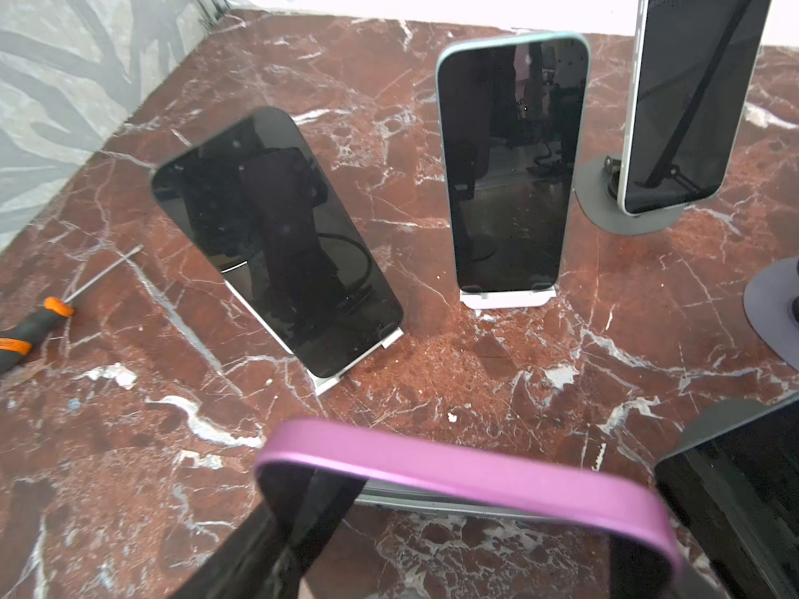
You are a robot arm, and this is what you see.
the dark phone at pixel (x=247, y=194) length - 144 millimeters
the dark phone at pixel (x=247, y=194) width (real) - 71 millimeters
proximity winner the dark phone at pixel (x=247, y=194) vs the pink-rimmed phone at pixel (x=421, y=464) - the pink-rimmed phone
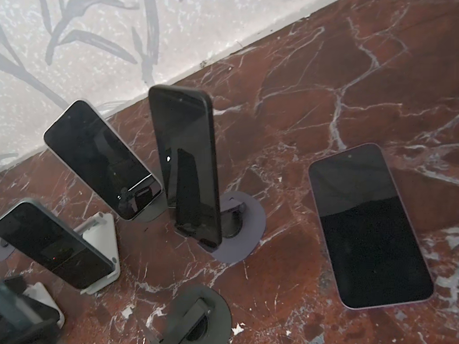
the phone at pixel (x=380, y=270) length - 144 millimeters
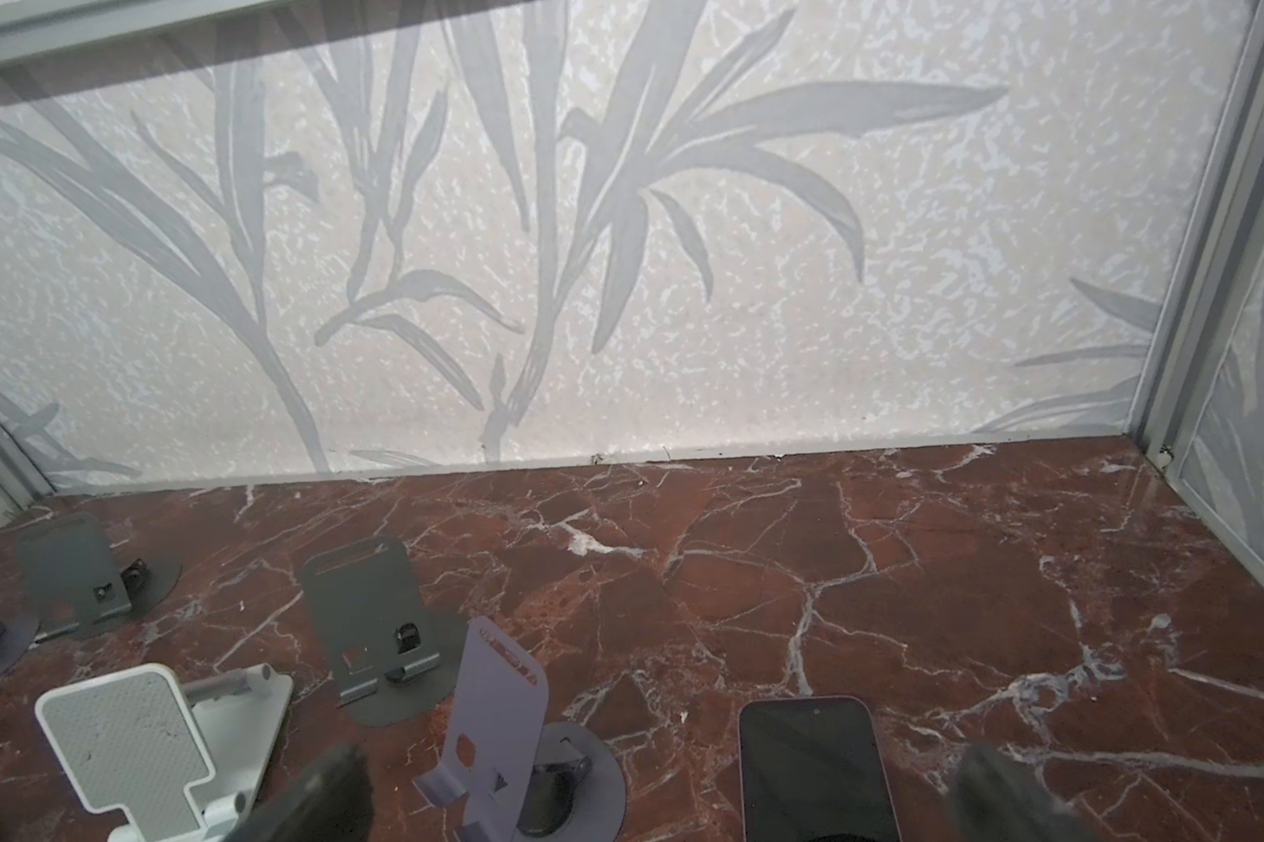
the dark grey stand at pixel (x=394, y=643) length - 112 millimeters
